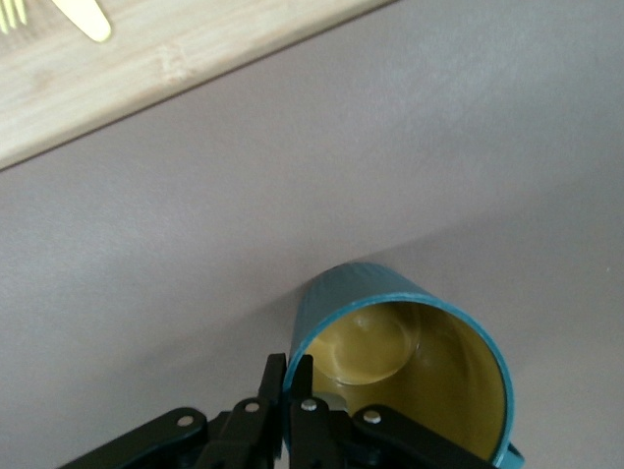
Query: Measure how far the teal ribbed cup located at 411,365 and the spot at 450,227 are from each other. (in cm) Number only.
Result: 8.1
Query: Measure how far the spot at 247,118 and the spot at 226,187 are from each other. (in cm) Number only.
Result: 4.0
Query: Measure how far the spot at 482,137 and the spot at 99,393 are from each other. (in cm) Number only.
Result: 27.2
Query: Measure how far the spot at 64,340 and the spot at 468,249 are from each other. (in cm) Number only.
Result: 24.5
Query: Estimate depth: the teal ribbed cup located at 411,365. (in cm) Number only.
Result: 20.9
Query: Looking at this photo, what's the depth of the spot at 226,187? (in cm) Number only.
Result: 21.6
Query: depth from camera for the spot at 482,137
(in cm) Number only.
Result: 21.4
